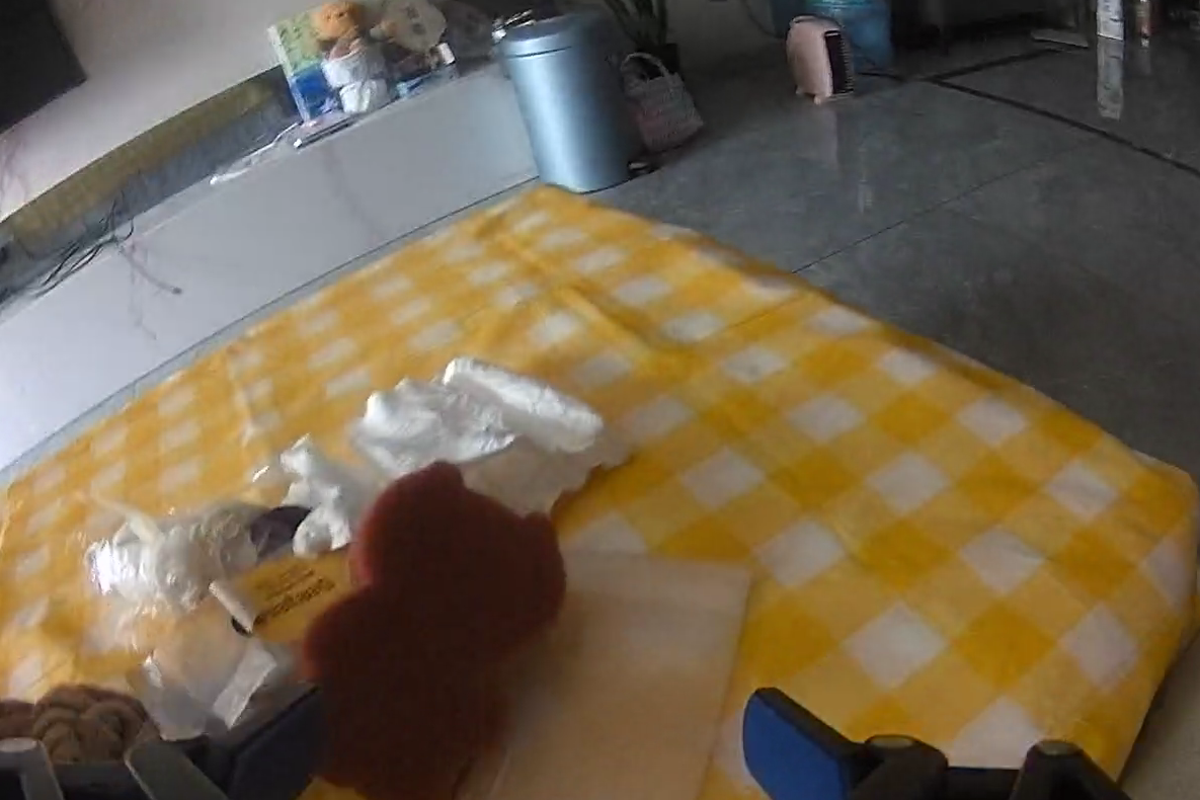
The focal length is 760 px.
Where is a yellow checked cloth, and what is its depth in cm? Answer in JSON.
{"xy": [904, 483], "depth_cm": 29.2}
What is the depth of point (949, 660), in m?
0.234
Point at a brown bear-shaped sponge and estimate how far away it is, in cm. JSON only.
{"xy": [438, 625], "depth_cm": 24.2}
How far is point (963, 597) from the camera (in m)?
0.248
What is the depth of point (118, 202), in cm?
154.0
